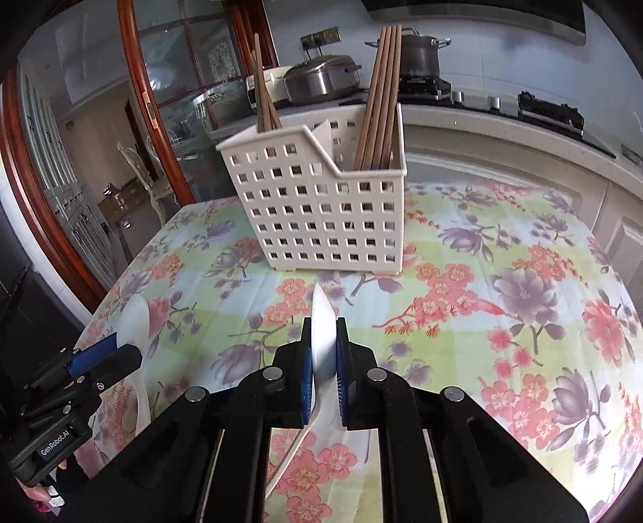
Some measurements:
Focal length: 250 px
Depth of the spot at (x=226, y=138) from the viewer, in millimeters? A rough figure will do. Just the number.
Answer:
1003
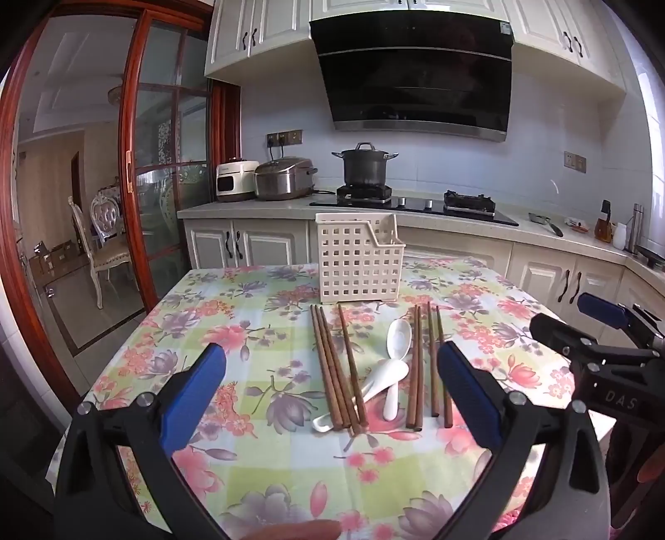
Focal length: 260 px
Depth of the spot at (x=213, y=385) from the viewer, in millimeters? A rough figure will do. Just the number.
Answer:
96
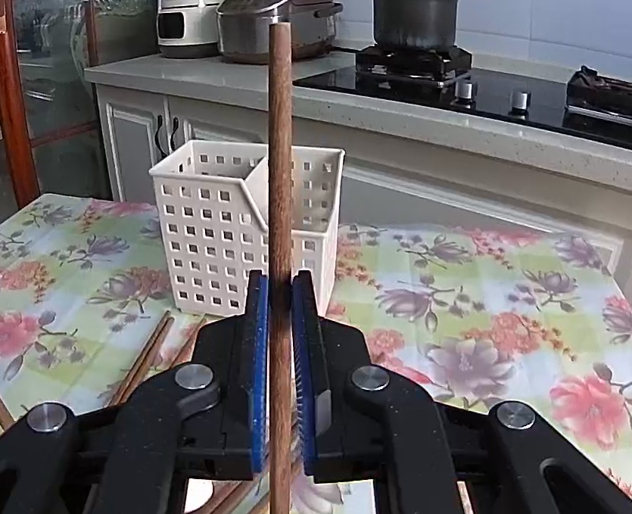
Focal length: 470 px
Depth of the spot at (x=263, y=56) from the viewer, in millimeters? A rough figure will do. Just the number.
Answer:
1098
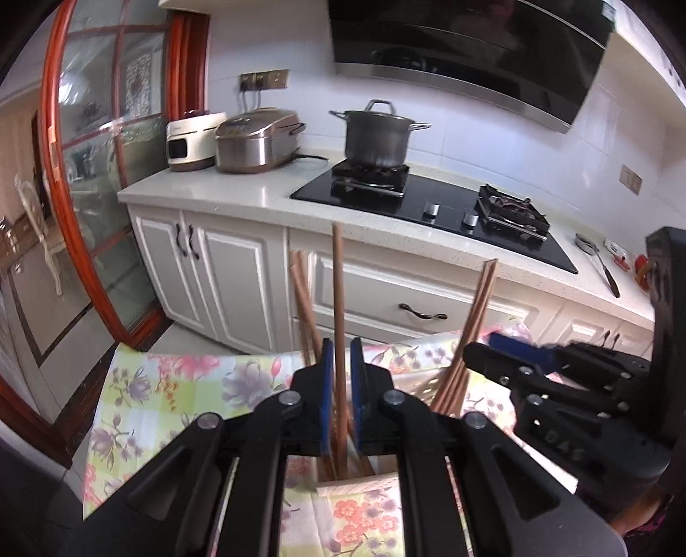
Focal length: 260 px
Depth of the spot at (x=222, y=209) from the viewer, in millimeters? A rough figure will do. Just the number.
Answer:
620
